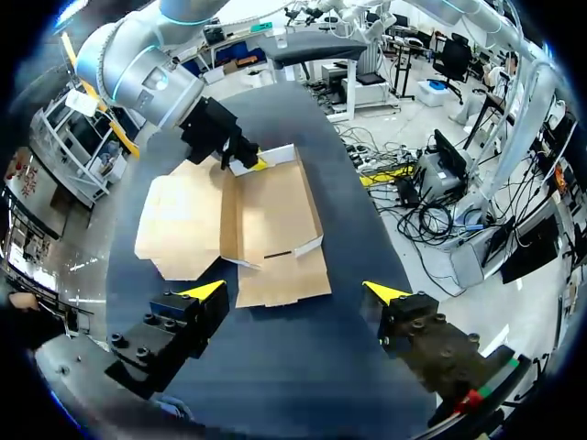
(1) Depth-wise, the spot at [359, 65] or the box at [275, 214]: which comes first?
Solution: the box at [275, 214]
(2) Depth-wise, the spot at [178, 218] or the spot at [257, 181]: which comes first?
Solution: the spot at [178, 218]
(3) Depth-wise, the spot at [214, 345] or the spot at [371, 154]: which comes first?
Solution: the spot at [214, 345]
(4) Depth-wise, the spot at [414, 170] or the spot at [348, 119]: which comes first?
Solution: the spot at [414, 170]
